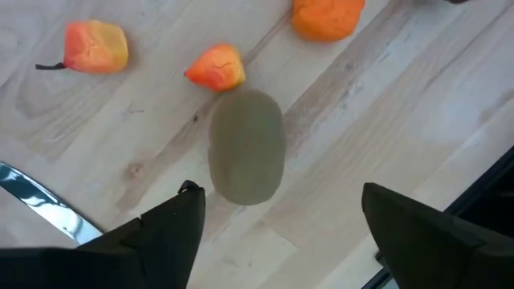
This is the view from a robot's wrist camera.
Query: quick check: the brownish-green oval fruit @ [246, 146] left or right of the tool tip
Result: left
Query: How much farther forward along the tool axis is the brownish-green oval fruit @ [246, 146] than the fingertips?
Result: 0.042 m
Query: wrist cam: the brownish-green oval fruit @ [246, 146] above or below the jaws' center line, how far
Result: up 0.006 m
